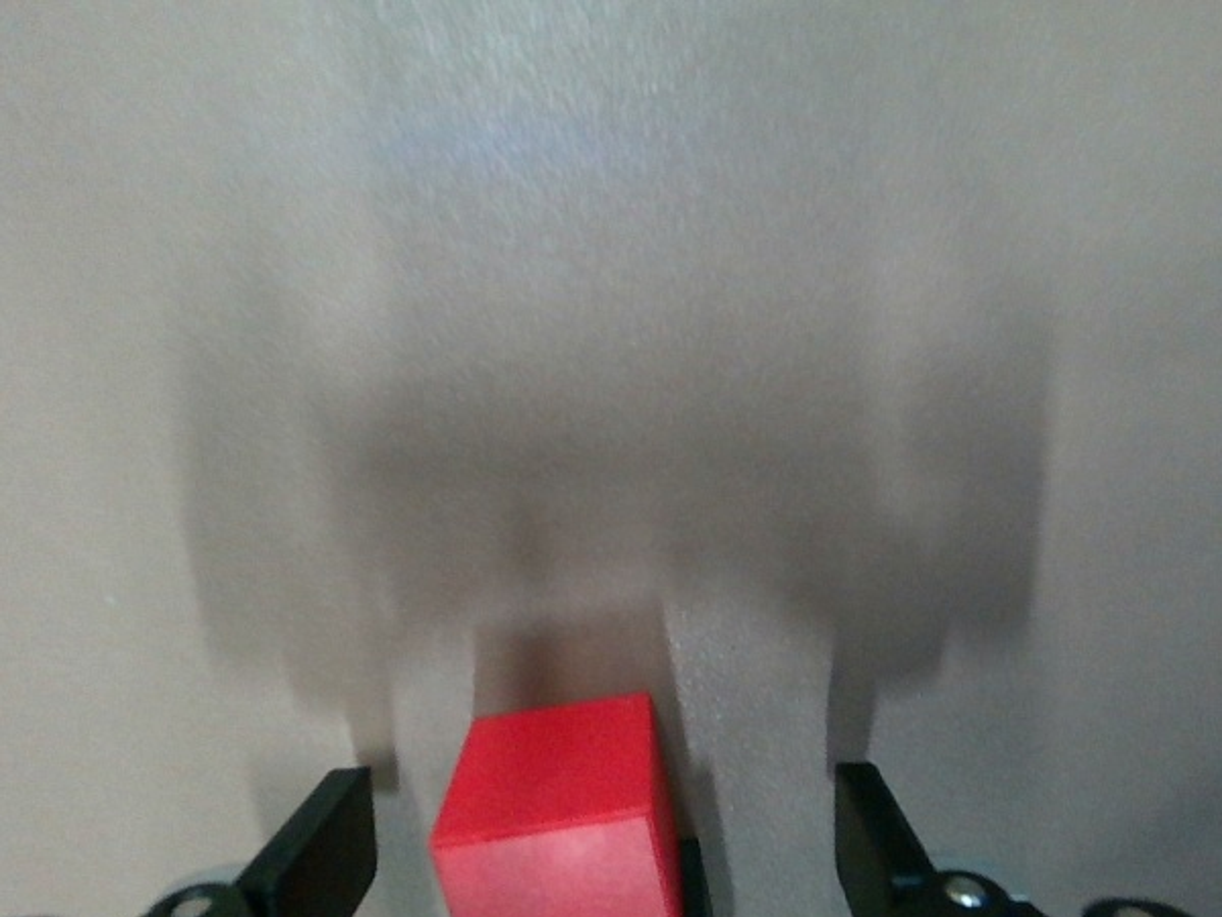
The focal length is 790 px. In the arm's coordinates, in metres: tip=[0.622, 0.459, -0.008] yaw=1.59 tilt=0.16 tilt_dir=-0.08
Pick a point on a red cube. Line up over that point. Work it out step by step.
Red cube: pixel (557, 838)
Going straight down, the gripper lands at: (604, 779)
Gap right in the image: about -0.004 m
Gap up in the image: about 0.021 m (measured parallel to the ground, though from here the point appears below the landing spot)
Image right, in the arm's axes = (cos(yaw), sin(yaw)) = (cos(1.59), sin(1.59)) = (-0.019, 1.000)
Image up, in the arm's axes = (-sin(yaw), cos(yaw)) = (-1.000, -0.019)
Move = gap right * image right + gap up * image up = -0.004 * (-0.019, 1.000) + 0.021 * (-1.000, -0.019) = (-0.021, -0.004) m
New position = tip + move = (0.622, 0.459) + (-0.021, -0.004) = (0.601, 0.455) m
Length of the move = sqrt((-0.021)^2 + (-0.004)^2) = 0.021 m
Lined up before the move (within 0.02 m)? 0.021 >= 0.02, so no
